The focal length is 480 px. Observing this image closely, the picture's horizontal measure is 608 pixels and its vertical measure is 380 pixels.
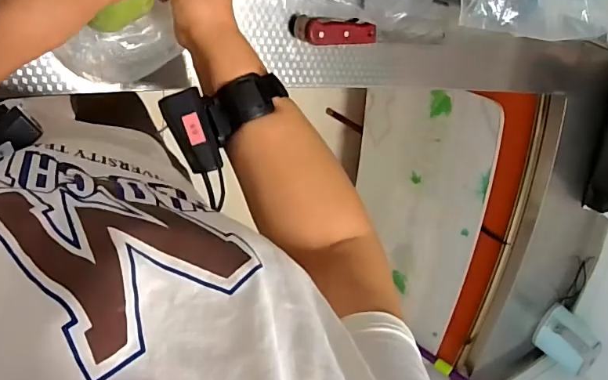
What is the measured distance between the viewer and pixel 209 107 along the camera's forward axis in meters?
0.379

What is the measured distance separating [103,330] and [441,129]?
3.506 ft

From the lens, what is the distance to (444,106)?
1125mm

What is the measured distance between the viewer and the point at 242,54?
37.5 cm

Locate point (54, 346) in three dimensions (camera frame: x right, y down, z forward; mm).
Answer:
(-97, 66, 170)

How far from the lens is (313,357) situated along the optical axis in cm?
23.4

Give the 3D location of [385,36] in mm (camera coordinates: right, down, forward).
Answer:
(120, -198, 623)

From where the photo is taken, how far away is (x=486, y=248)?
3.764ft

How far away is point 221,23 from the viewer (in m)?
0.375

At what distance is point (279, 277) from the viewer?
264mm

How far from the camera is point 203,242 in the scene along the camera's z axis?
0.829ft

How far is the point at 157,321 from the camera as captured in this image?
8.44 inches

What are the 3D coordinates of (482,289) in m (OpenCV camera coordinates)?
(0.492, 0.254, 1.199)
